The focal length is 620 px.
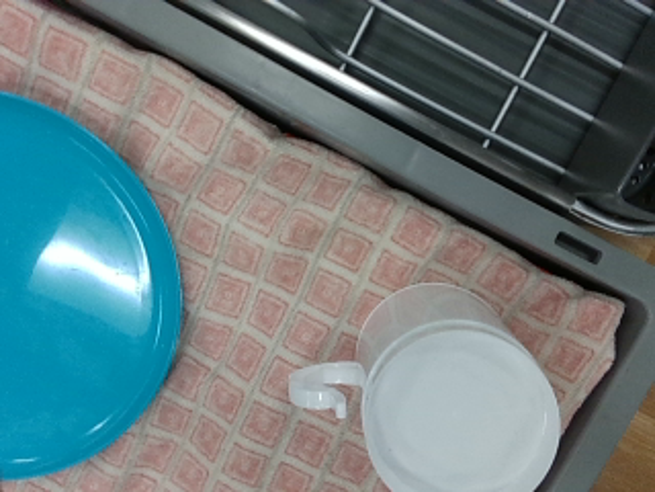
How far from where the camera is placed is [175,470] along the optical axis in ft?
0.99

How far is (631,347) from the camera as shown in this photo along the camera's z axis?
0.27 metres

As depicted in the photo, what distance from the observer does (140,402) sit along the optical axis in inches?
11.30

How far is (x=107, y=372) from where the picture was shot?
0.946 ft

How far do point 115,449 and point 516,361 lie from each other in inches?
7.64

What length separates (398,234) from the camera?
27.6 cm

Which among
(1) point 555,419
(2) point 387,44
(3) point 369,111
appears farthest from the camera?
(2) point 387,44

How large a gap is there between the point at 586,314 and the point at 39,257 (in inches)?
9.52

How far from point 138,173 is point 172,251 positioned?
0.04 metres

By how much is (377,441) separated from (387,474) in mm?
11

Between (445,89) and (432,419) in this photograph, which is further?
(445,89)

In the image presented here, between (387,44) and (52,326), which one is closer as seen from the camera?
(52,326)

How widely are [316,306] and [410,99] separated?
128 millimetres

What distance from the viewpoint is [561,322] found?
0.27 meters

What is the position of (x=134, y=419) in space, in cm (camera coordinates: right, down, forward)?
(-9.3, 8.0, 28.8)

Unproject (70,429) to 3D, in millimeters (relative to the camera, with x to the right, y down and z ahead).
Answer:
(-124, 85, 292)

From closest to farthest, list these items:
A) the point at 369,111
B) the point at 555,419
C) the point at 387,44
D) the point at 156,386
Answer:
the point at 555,419 → the point at 369,111 → the point at 156,386 → the point at 387,44

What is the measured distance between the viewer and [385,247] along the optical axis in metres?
0.28

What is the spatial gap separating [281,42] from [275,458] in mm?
184

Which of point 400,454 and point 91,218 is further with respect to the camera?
point 91,218

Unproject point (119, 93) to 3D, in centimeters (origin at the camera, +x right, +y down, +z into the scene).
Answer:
(-9.3, -6.5, 26.9)

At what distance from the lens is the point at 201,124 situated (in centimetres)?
27.0

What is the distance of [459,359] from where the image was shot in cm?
21.4
